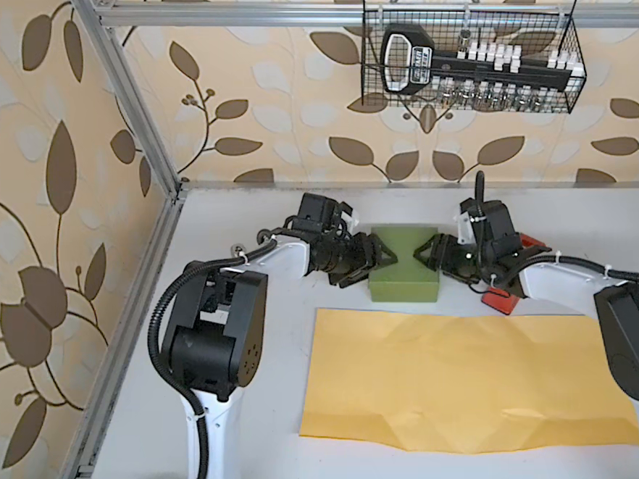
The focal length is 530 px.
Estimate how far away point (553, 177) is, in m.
1.243
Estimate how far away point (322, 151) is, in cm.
119.1
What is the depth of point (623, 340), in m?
0.569
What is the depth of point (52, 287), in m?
0.873
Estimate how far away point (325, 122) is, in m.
1.131
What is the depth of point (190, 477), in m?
0.628
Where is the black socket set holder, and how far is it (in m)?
(411, 61), 0.853 m
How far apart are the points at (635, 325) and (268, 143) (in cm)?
86.1
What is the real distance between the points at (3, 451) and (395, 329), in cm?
62.1
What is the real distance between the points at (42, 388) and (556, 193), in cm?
105.2
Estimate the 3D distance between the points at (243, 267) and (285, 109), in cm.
56.5
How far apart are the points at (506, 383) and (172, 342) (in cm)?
57.7
